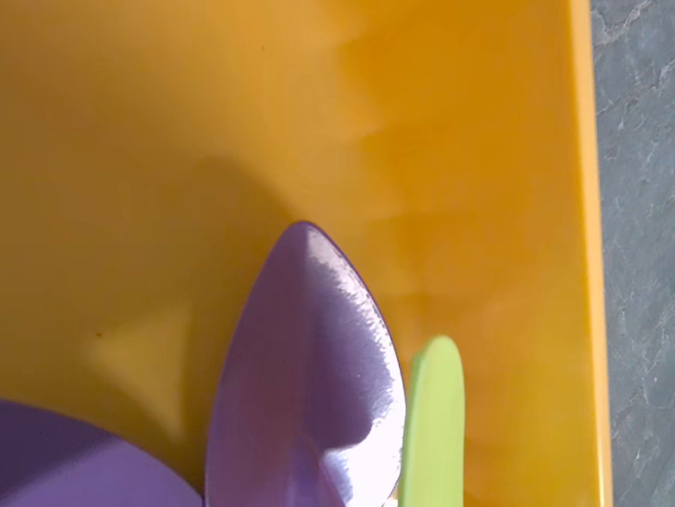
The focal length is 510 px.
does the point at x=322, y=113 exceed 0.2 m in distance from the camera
nope
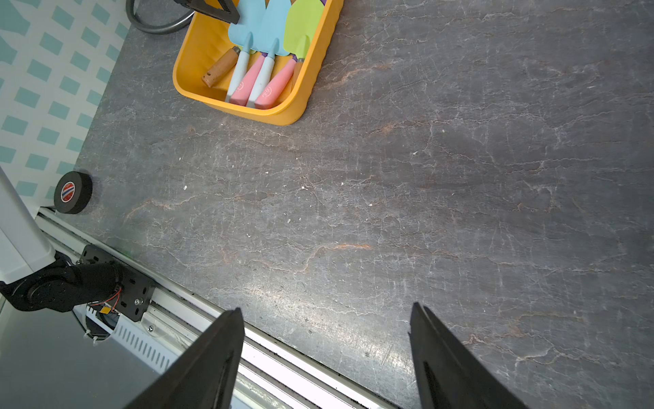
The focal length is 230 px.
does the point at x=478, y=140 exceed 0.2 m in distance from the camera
yep
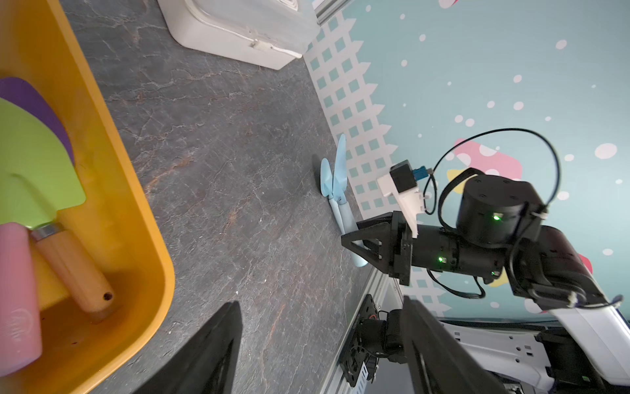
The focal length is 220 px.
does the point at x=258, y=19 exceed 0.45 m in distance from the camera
nope
